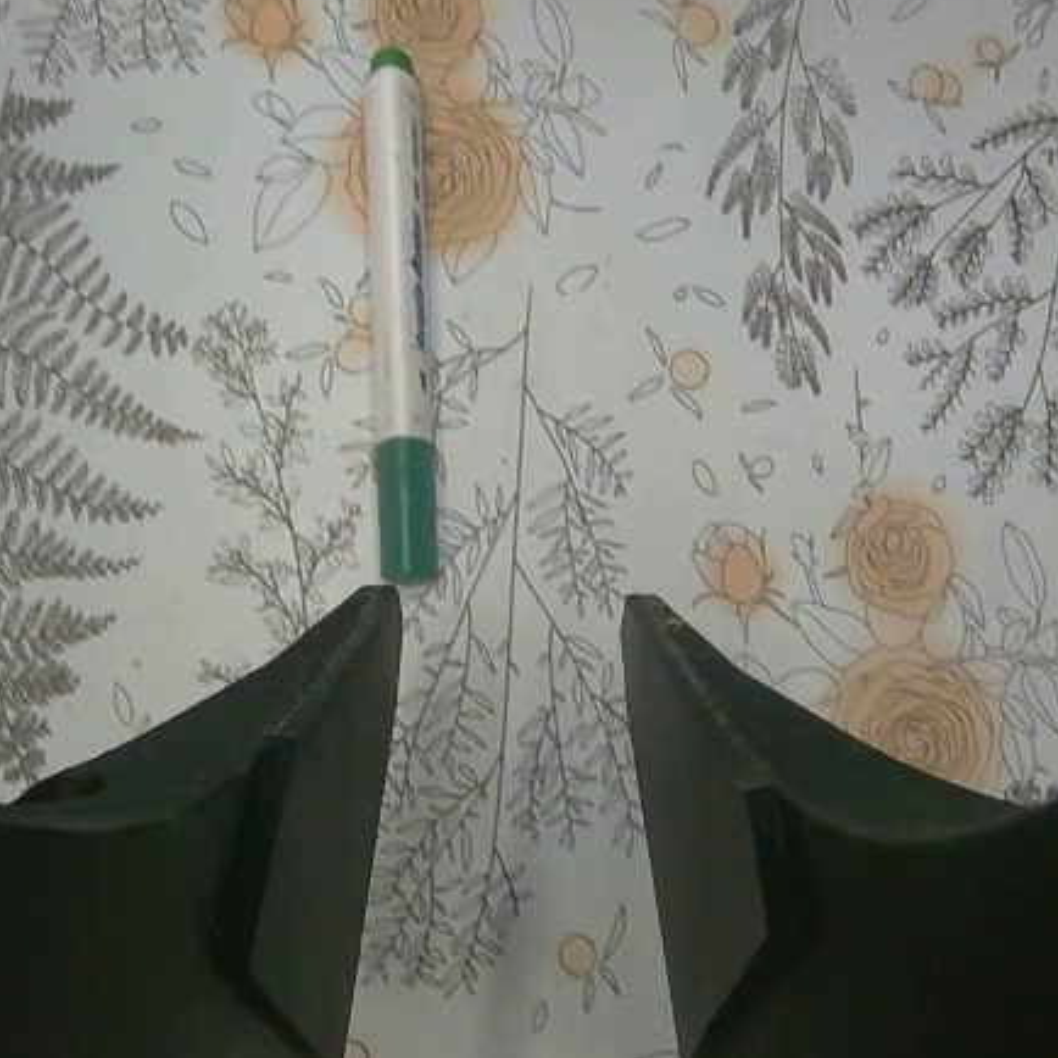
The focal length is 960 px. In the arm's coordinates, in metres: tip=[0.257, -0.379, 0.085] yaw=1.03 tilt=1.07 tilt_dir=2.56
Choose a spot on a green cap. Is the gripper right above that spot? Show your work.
Green cap: at (403, 461)
Going straight down, the gripper lands at: (490, 632)
Offset right in the picture ≈ -0.020 m
Offset up in the picture ≈ 0.036 m
Picture right, in the arm's axes = (cos(yaw), sin(yaw)) = (cos(1.03), sin(1.03)) = (0.515, 0.857)
Picture up, in the arm's axes = (-sin(yaw), cos(yaw)) = (-0.857, 0.515)
Move = offset right * picture right + offset up * picture up = -0.020 * (0.515, 0.857) + 0.036 * (-0.857, 0.515) = (-0.041, 0.001) m
Target = tip + move = (0.257, -0.379) + (-0.041, 0.001) = (0.216, -0.378) m
Length of the move = sqrt((-0.041)^2 + 0.001^2) = 0.041 m
Lined up (within 0.02 m)? 0.041 >= 0.02, so no
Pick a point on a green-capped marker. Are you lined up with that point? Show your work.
Green-capped marker: at (393, 96)
Going straight down, the gripper lands at: (490, 632)
Offset right in the picture ≈ -0.025 m
Offset up in the picture ≈ 0.119 m
Picture right, in the arm's axes = (cos(yaw), sin(yaw)) = (cos(1.03), sin(1.03)) = (0.515, 0.857)
Picture up, in the arm's axes = (-sin(yaw), cos(yaw)) = (-0.857, 0.515)
Move = offset right * picture right + offset up * picture up = -0.025 * (0.515, 0.857) + 0.119 * (-0.857, 0.515) = (-0.115, 0.040) m
Target = tip + move = (0.257, -0.379) + (-0.115, 0.040) = (0.142, -0.339) m
Length of the move = sqrt((-0.115)^2 + 0.040^2) = 0.122 m
Lined up (within 0.02 m)? 0.122 >= 0.02, so no
